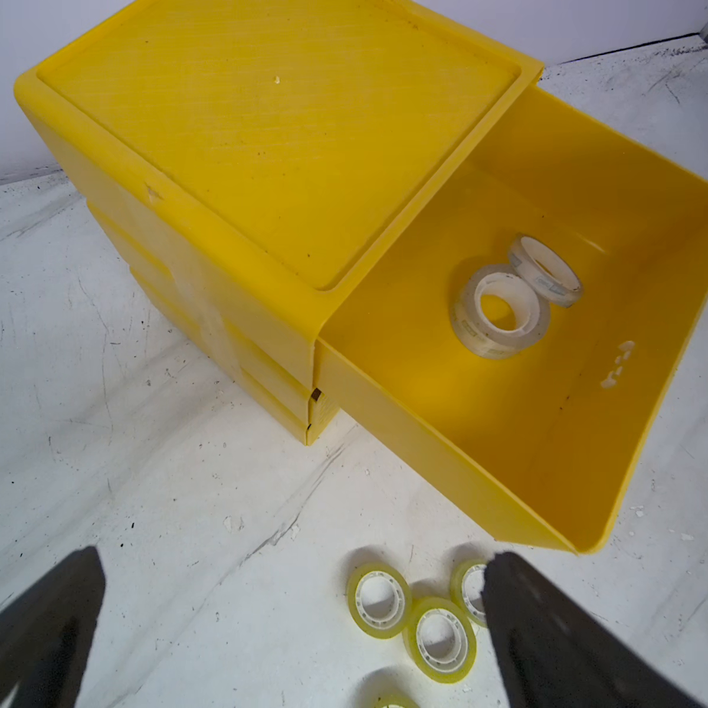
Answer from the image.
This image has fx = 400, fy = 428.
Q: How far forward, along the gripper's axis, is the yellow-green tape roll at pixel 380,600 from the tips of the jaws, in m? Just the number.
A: 0.13
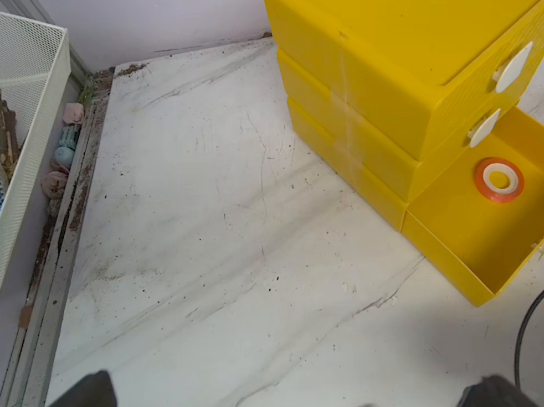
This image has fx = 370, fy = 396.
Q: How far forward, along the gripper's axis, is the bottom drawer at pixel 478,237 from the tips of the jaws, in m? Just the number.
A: 0.30
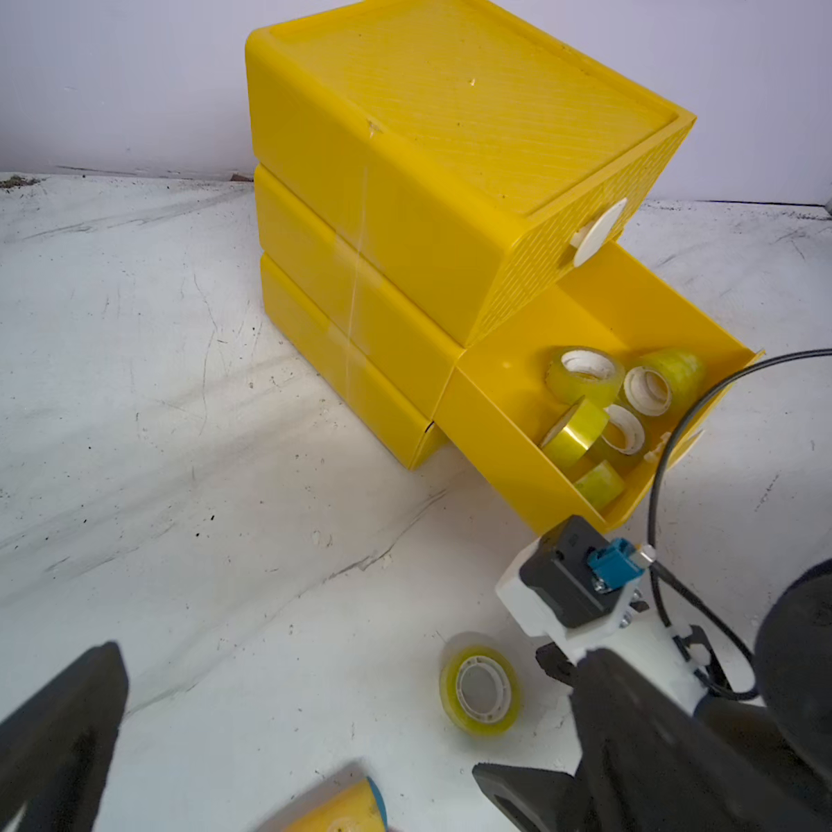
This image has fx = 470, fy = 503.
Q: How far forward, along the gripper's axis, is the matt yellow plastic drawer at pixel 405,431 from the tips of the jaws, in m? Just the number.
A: 0.24
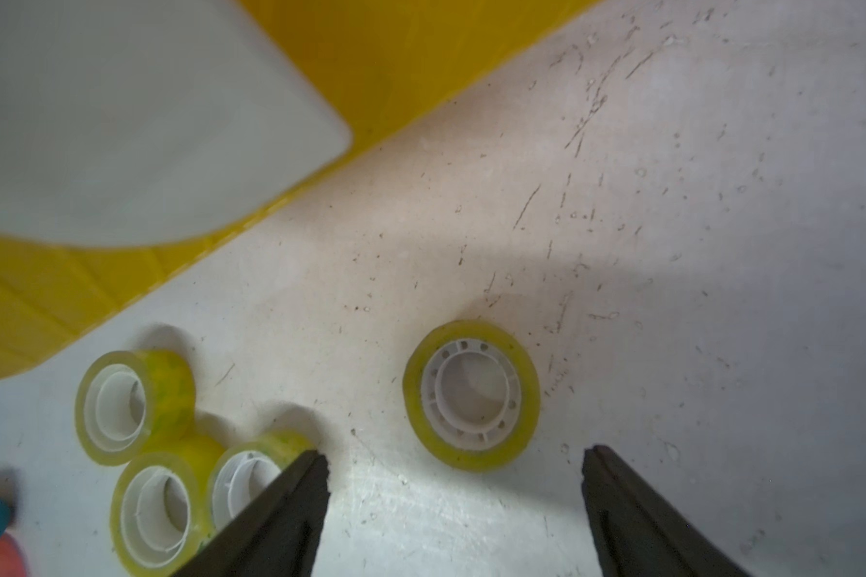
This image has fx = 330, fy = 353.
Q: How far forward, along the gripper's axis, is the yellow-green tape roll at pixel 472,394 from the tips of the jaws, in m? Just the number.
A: 0.04
